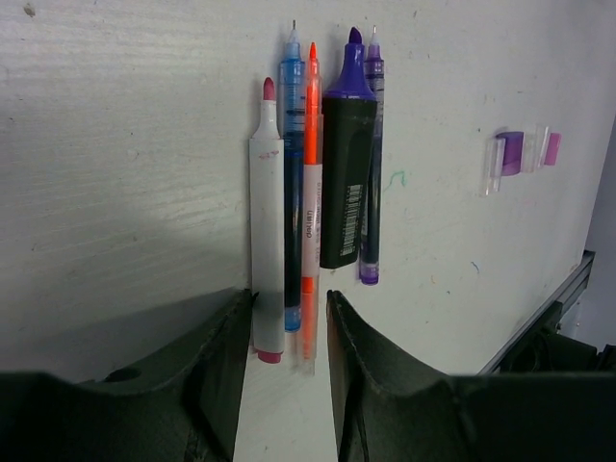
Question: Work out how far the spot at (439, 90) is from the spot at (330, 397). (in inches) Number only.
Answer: 7.3

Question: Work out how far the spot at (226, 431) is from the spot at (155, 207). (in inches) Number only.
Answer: 2.7

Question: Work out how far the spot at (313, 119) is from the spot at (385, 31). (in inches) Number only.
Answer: 2.6

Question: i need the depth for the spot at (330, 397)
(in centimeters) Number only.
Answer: 21.0

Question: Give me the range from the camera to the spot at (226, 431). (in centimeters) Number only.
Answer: 9.6

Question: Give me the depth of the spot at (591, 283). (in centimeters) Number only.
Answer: 68.3

